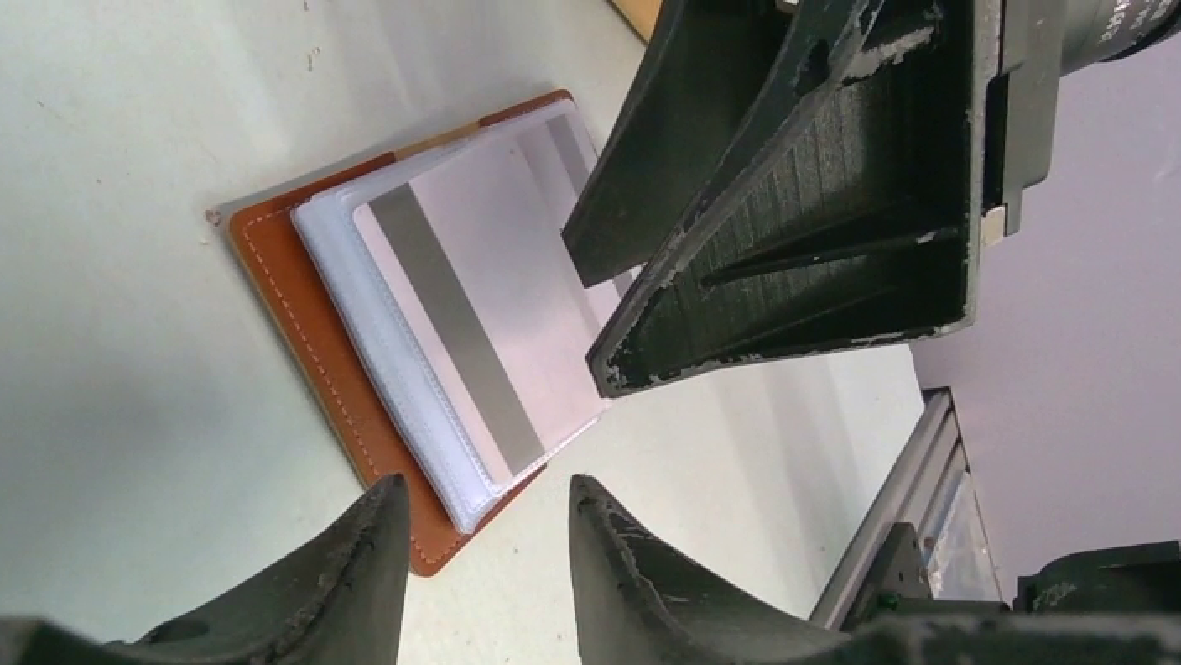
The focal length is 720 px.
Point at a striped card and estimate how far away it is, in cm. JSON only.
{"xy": [468, 311], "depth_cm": 20.7}
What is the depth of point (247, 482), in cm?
16.4
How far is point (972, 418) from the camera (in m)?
0.624
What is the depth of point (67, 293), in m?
0.143
